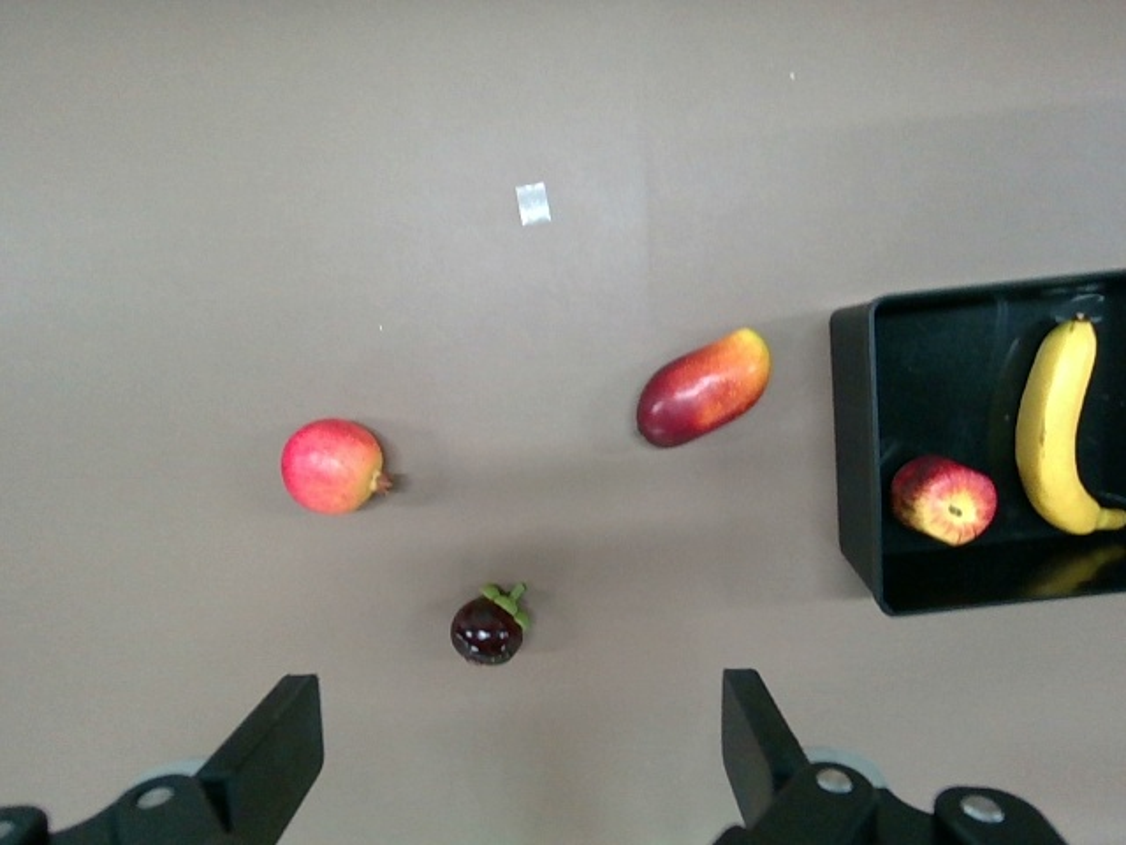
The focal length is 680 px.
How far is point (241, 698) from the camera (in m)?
0.633
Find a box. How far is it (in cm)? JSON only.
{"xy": [933, 365], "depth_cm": 57.9}
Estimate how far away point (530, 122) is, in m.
0.543
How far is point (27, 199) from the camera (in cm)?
55.4
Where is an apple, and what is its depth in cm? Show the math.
Location: (943, 500)
Endpoints: (927, 533), (957, 464)
Size in the image = √((957 - 927)² + (533 - 464)²) = 75 px
True size ≈ 6.1 cm
Depth = focal length × true size / size in the image = 680 × 6.1 / 75 = 55.3 cm
